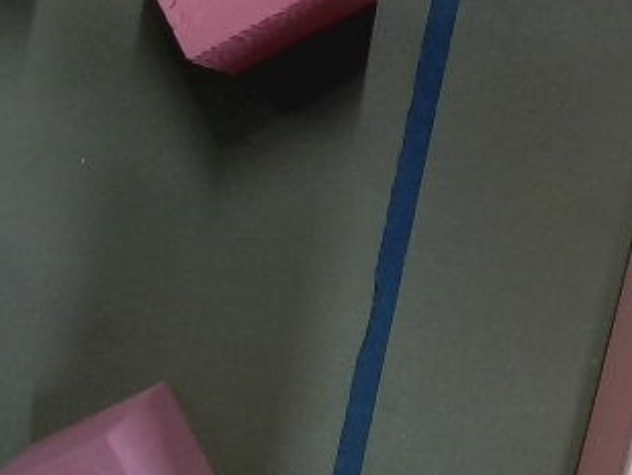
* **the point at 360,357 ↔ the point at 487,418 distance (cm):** 5
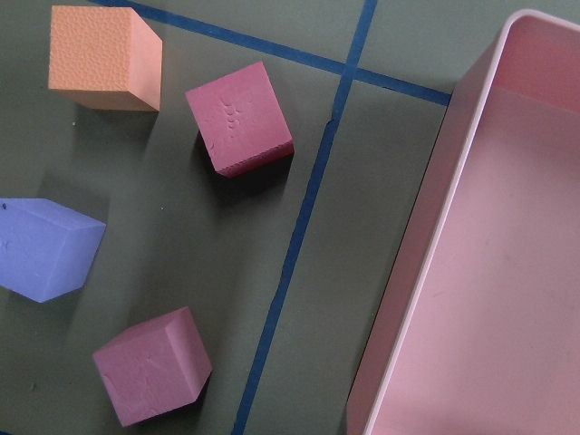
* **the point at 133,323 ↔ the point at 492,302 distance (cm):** 31
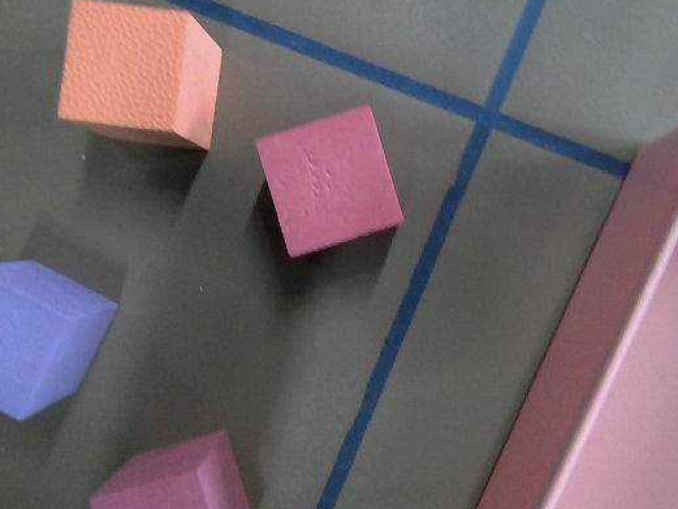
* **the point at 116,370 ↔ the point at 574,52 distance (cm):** 33
